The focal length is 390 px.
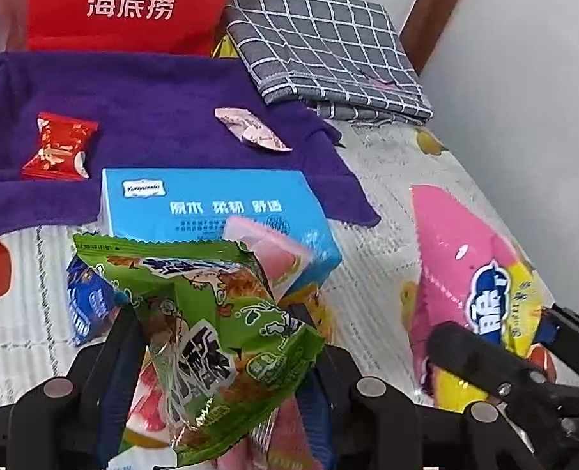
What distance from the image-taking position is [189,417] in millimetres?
88

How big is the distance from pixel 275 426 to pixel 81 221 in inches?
8.05

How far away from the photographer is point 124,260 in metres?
0.108

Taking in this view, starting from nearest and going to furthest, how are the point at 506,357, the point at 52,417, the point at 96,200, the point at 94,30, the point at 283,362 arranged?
the point at 52,417 < the point at 283,362 < the point at 506,357 < the point at 96,200 < the point at 94,30

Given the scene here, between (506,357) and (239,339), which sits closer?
(239,339)

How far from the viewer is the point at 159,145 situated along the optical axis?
1.139ft

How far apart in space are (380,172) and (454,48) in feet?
1.389

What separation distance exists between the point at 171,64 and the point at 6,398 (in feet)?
1.242

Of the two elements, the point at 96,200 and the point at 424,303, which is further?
the point at 96,200

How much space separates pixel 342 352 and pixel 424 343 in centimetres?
7.5

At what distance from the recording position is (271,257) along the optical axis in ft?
0.701

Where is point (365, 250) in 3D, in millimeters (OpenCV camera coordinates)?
(74, 15, 375)

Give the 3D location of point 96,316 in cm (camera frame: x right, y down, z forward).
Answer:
(-10.5, 4.7, 19.5)

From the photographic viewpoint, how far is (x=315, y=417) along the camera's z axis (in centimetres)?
8.3

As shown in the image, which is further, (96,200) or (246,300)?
(96,200)

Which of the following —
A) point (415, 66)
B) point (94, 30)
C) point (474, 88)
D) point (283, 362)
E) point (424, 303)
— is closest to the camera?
point (283, 362)

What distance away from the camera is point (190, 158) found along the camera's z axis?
0.353m

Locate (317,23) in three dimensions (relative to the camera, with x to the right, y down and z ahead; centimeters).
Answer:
(5.6, -32.3, 54.5)

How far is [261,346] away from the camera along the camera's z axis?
3.47 inches

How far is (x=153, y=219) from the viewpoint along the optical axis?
0.225m

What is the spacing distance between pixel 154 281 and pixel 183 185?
6.33 inches

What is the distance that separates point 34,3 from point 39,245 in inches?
10.25

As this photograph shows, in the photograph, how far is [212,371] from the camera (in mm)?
87
